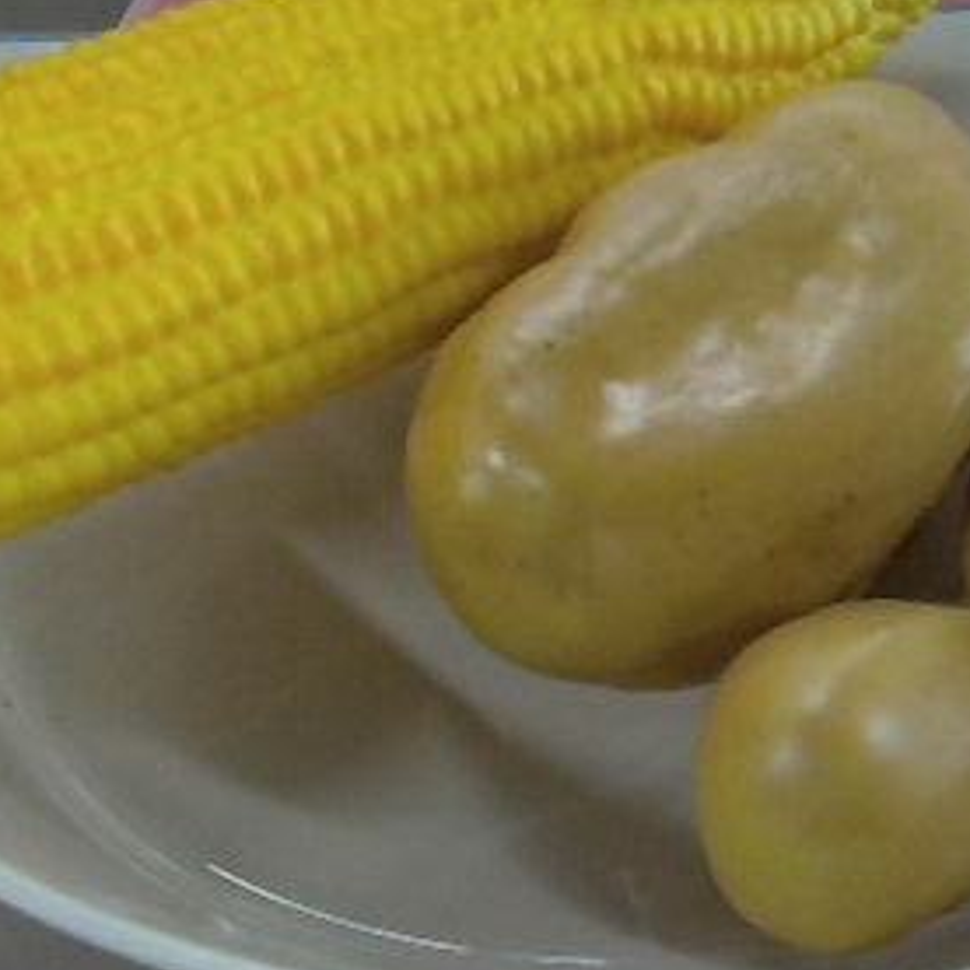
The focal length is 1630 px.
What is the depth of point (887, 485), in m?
0.182
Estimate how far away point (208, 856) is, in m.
0.200
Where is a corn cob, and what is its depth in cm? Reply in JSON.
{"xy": [26, 285], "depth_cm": 16.3}
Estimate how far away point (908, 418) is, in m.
0.180
